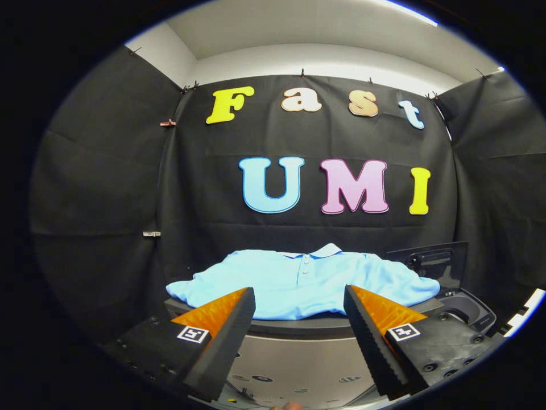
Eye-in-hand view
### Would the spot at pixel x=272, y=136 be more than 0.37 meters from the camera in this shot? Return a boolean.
True

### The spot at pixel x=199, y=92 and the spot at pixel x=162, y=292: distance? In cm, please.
148.9 centimeters.

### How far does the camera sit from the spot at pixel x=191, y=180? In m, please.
0.950 meters.

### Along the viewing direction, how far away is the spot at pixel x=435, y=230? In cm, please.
76.0 centimeters.

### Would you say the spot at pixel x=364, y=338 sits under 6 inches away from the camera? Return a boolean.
True

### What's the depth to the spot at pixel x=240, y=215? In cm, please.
92.0 centimeters.

